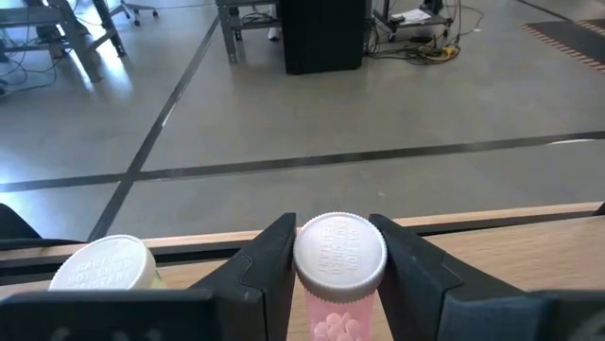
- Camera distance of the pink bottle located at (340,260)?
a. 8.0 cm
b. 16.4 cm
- a
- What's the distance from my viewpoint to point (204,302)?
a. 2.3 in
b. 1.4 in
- b
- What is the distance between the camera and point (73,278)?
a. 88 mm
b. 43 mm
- a
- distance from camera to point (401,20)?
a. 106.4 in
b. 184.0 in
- a
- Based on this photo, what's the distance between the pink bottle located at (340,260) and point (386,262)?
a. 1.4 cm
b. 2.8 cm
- a
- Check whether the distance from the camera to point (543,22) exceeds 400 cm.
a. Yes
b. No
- b
